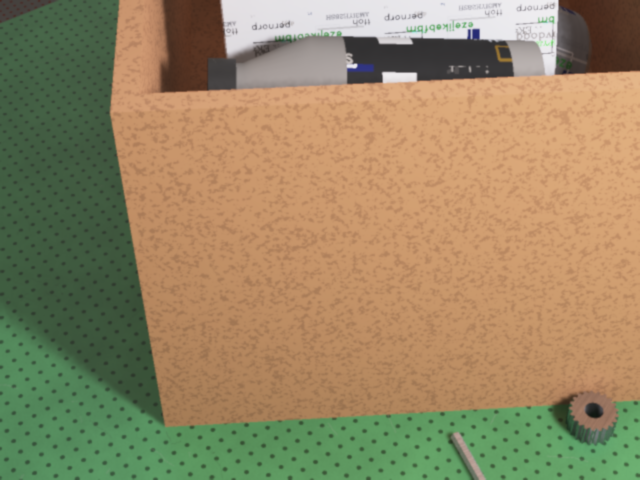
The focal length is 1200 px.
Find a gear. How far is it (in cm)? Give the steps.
Location: (592, 418)
Edges: (585, 441), (599, 392)
Apparent span = √((599 - 585)² + (441 - 392)²) = 51 px
Physical span ≈ 2.7 cm
Distance = focal length · physical span / apparent span = 1200 · 2.7 / 51 = 63.5 cm
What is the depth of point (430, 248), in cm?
54.7
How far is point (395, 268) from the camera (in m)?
0.556
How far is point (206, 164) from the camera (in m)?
0.500
